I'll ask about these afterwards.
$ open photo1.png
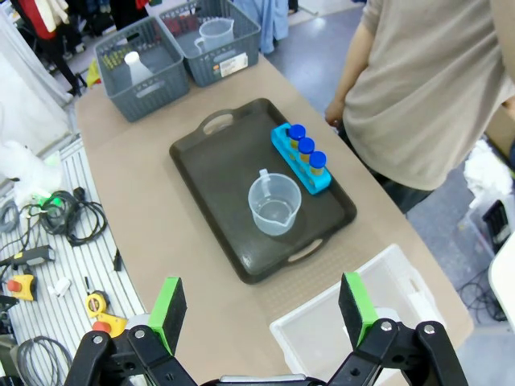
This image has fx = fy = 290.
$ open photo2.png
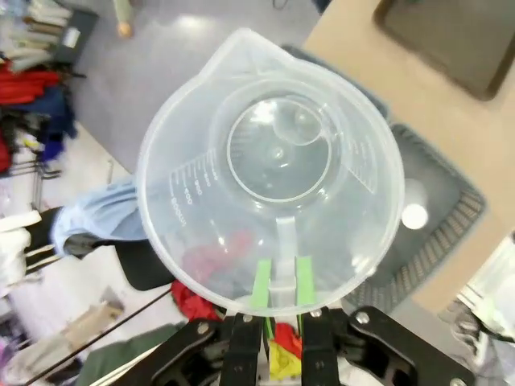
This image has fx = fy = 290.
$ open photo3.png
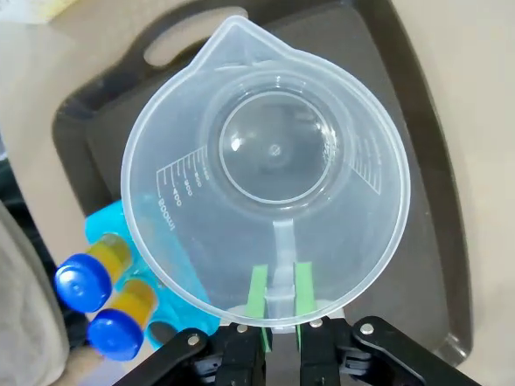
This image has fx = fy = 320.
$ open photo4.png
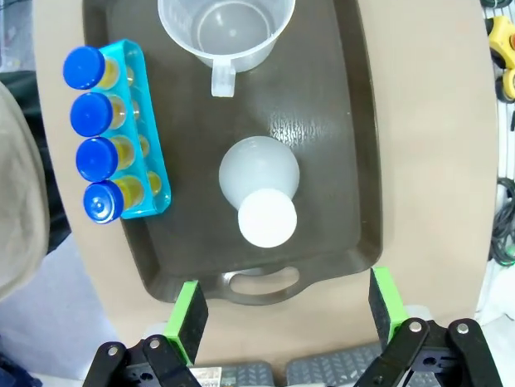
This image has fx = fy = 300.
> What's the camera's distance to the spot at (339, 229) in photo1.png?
approximately 0.59 m
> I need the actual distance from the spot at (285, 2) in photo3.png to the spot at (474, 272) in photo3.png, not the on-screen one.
approximately 0.30 m
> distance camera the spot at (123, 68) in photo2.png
approximately 1.88 m
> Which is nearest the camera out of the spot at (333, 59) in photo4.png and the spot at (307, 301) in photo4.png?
the spot at (333, 59) in photo4.png
